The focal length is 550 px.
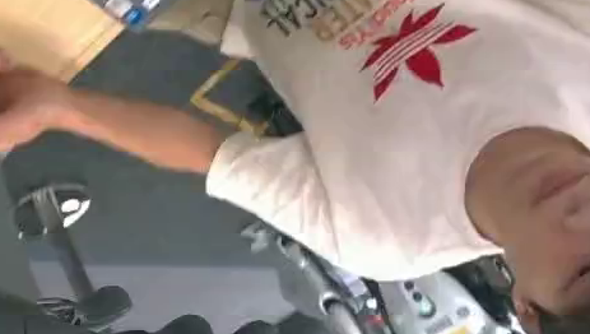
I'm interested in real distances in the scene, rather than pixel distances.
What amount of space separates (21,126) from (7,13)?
0.319 ft

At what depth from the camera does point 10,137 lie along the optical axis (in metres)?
0.458

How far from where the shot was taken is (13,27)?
457 mm

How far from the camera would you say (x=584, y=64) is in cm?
67.9

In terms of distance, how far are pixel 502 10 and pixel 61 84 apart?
508 mm

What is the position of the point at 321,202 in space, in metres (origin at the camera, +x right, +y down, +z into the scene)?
(0.030, 0.045, 0.719)

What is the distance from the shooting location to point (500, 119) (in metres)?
0.654

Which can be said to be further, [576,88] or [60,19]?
[576,88]

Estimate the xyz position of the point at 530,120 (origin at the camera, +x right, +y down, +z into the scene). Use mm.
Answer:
(249, -49, 649)

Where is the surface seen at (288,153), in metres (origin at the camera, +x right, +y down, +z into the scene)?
(-0.012, -0.017, 0.725)

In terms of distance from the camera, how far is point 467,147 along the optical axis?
2.149 feet

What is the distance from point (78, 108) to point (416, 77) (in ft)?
1.304

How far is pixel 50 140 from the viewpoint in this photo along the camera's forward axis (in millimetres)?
1724

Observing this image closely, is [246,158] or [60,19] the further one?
[246,158]

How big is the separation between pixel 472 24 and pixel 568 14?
108 mm

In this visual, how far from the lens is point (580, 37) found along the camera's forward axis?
2.258 feet

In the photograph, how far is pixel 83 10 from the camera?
49.2cm

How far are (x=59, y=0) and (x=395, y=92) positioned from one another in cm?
40.4

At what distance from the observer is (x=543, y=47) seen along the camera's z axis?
2.231 ft

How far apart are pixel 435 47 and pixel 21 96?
476 millimetres

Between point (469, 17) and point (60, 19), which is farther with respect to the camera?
point (469, 17)
